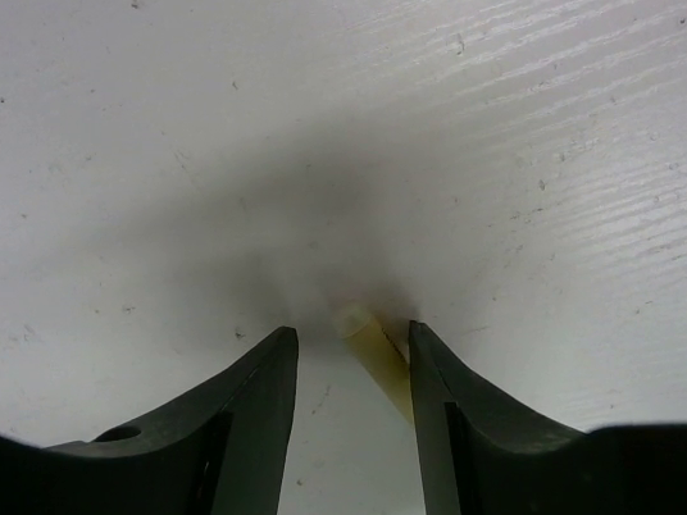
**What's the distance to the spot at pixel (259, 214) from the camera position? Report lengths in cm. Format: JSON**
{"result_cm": 13.9}

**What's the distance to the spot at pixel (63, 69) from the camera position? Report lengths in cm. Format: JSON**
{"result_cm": 12.8}

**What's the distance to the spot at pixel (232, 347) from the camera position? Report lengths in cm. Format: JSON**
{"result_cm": 15.8}

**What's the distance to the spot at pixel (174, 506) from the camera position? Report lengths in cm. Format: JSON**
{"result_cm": 6.0}

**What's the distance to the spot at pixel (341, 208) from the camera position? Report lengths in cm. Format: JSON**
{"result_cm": 13.5}

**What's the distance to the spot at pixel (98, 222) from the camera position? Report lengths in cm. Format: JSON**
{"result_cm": 14.5}

